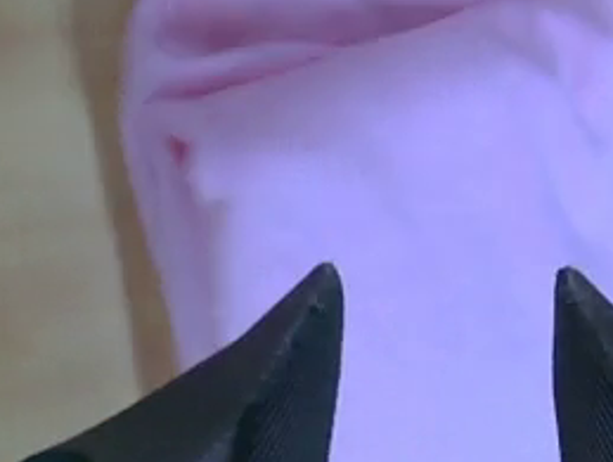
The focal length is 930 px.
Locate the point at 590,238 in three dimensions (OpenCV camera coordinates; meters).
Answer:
(0.095, 0.003, 0.301)

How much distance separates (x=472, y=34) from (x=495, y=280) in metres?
0.081

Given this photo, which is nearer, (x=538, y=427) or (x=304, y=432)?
(x=304, y=432)

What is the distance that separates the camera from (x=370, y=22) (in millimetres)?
252

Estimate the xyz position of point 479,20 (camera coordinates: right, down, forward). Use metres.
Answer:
(0.050, -0.061, 0.260)

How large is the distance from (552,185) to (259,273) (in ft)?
0.333

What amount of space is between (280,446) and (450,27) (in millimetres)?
185

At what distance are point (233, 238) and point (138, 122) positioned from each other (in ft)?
0.127

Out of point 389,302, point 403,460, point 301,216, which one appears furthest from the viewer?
point 403,460

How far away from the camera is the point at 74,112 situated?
24.5 centimetres

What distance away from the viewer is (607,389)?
0.092 m

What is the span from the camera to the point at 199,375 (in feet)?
0.326

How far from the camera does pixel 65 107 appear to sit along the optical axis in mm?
244

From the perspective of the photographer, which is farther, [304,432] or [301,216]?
[301,216]

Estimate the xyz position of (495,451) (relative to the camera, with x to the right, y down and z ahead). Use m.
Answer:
(0.068, 0.079, 0.332)

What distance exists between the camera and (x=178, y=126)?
0.774ft

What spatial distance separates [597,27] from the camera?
278mm

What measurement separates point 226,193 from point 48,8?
0.062 meters

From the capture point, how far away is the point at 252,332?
0.113 meters

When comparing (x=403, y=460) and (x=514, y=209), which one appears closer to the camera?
(x=514, y=209)

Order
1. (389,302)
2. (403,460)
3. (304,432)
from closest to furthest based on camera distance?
(304,432) → (389,302) → (403,460)

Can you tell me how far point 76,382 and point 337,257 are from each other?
81 mm

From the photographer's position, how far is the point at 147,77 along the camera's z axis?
0.237 m
